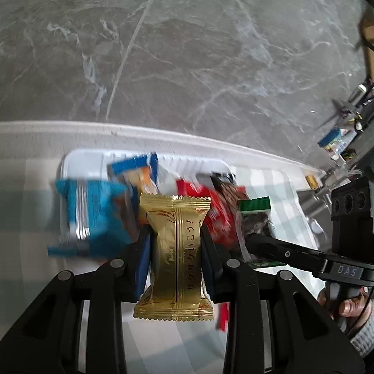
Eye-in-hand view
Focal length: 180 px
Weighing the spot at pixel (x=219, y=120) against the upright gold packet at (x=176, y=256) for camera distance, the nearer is the upright gold packet at (x=176, y=256).
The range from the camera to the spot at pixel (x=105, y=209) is 14.0 cm.
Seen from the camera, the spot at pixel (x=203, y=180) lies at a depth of 31.5 cm.
